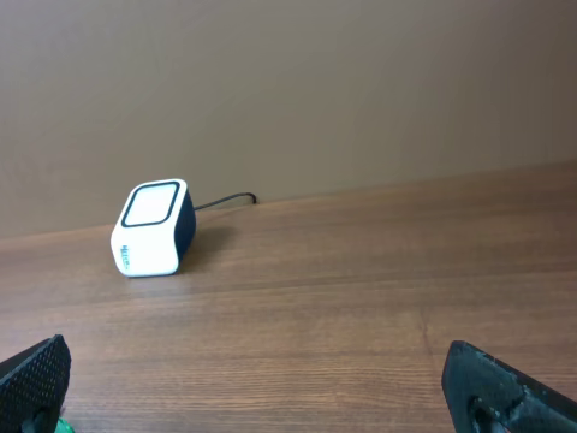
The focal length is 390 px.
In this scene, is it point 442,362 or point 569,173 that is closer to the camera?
point 442,362

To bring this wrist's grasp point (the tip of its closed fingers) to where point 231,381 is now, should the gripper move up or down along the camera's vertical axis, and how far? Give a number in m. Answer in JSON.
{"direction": "down", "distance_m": 0.105}

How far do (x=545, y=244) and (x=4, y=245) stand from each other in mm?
830

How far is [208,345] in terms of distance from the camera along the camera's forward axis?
0.369 metres

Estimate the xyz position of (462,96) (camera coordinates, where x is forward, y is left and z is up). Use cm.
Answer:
(55.9, -23.9, 16.6)

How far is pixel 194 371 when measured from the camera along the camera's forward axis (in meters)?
0.342

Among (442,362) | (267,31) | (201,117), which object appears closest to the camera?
(442,362)

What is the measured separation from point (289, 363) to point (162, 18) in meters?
0.473

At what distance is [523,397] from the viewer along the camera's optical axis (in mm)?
72

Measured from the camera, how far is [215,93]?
1.860 ft

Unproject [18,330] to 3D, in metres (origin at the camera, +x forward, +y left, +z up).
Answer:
(0.436, 0.321, -0.136)

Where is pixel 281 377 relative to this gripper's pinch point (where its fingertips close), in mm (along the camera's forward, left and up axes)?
(229, -2, -98)

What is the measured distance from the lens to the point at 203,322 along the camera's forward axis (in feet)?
1.310

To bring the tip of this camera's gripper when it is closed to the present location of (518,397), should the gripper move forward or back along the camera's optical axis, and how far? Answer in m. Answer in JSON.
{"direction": "back", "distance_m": 0.022}

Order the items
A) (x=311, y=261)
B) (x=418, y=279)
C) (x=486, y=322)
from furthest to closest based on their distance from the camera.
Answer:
1. (x=311, y=261)
2. (x=418, y=279)
3. (x=486, y=322)

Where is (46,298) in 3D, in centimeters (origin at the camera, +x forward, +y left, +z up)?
(49.0, 32.1, -10.9)

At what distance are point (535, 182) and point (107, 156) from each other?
0.639 m

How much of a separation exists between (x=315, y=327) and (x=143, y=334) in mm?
179

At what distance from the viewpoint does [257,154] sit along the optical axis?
60.9 centimetres

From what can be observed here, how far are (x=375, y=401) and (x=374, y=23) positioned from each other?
0.452 meters

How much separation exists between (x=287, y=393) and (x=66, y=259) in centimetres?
45.1

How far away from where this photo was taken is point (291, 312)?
1.294ft

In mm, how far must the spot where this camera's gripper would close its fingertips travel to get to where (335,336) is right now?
277

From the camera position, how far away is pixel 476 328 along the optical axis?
1.115 ft

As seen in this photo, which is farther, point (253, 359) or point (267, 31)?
point (267, 31)

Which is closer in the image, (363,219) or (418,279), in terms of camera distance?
(418,279)

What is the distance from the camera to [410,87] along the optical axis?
1.822 feet
